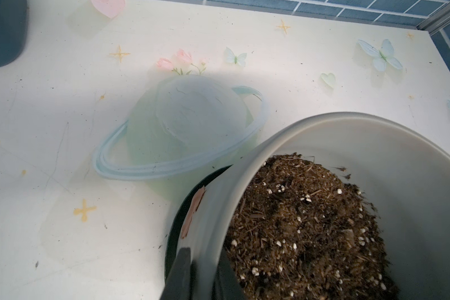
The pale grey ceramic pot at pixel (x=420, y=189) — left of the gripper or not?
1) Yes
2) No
2
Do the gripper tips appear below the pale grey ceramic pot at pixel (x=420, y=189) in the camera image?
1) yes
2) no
1
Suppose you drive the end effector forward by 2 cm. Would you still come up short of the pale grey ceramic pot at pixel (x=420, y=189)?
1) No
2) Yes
2
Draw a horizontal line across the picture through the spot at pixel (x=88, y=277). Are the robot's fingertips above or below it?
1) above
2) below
1
